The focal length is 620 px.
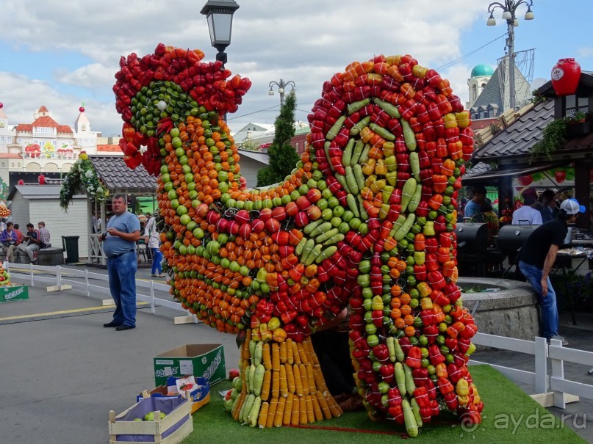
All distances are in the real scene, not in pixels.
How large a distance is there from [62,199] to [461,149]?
1762 cm

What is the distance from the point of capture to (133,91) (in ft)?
17.7

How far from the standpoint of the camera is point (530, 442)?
14.0ft

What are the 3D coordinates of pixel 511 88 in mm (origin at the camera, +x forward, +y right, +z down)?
(24109, 8412, -5225)

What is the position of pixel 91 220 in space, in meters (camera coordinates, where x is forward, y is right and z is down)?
(20.20, -6.71, -0.05)

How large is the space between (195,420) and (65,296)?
9.33 meters

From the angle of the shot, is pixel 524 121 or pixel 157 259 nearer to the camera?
pixel 524 121

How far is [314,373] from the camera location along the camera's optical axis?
486 centimetres

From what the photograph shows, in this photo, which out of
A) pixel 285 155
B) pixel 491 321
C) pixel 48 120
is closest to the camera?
pixel 491 321

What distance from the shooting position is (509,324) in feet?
24.3

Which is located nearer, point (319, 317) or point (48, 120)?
point (319, 317)

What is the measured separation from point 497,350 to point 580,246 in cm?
285

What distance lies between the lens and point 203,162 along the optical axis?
5.15 m

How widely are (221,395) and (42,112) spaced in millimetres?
62301

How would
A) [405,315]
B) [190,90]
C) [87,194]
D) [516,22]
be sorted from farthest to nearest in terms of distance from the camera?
1. [516,22]
2. [87,194]
3. [190,90]
4. [405,315]

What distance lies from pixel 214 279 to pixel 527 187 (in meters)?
9.76

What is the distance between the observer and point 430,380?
4359 millimetres

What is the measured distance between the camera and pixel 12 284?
1462 cm

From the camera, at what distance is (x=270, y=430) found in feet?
15.3

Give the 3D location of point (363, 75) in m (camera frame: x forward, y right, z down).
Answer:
(4.54, 0.49, -1.08)

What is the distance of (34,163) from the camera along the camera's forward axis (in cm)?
5606

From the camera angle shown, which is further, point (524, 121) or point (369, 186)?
point (524, 121)

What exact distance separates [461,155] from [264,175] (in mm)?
8205
